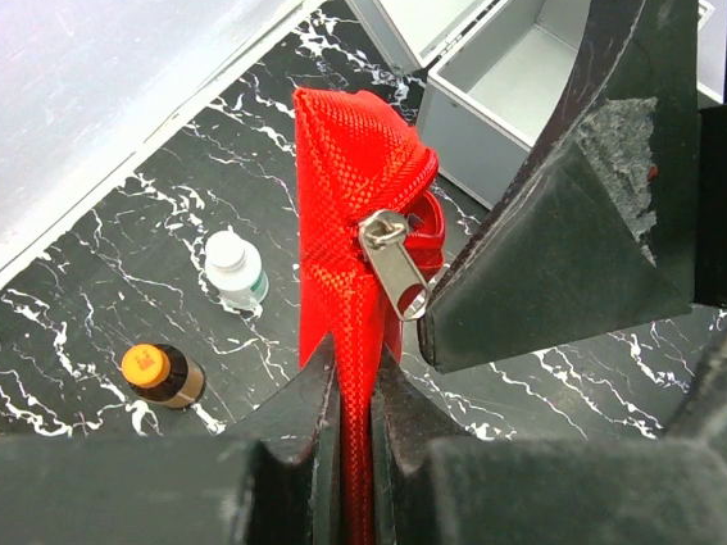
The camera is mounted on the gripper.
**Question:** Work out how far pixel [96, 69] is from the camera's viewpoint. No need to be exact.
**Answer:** 45 cm from the camera.

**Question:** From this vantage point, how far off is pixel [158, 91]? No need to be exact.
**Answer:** Roughly 52 cm.

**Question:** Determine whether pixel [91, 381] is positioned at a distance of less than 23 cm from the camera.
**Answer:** No.

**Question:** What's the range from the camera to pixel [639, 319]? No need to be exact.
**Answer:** I'd say 12 cm.

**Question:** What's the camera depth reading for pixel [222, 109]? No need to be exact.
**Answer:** Roughly 54 cm.

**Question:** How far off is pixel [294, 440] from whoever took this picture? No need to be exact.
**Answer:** Roughly 7 cm.

